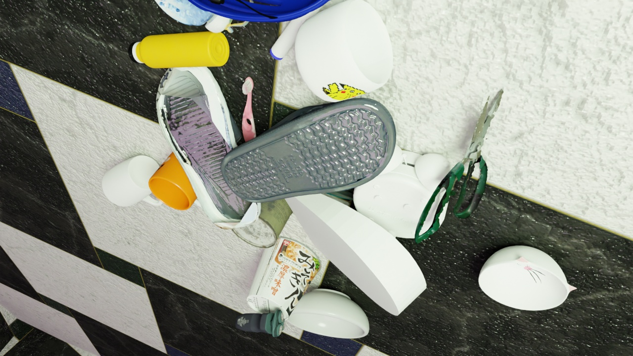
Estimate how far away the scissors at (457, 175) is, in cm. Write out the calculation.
Edge pixels: (503, 91), (415, 242)
True span across the view ≈ 20.9 cm
Span in the image = √((503 − 415)² + (242 − 91)²) = 175 px
Focal length ≈ 450 px
Distance from the camera = focal length × true span / span in the image = 450 × 20.9 / 175 = 53.7 cm
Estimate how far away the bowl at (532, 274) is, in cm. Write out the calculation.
Edge pixels: (480, 288), (576, 288)
True span across the view ≈ 13.7 cm
Span in the image = 576 − 480 = 96 px
Distance from the camera = focal length × true span / span in the image = 450 × 13.7 / 96 = 64.2 cm
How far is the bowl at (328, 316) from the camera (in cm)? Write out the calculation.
Edge pixels: (292, 311), (369, 330)
True span across the view ≈ 16.4 cm
Span in the image = √((369 − 292)² + (330 − 311)²) = 79 px
Distance from the camera = focal length × true span / span in the image = 450 × 16.4 / 79 = 93.4 cm
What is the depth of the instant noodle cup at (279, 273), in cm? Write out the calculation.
Edge pixels: (301, 244), (258, 312)
True span across the view ≈ 15.8 cm
Span in the image = √((301 − 258)² + (312 − 244)²) = 80 px
Distance from the camera = focal length × true span / span in the image = 450 × 15.8 / 80 = 88.9 cm
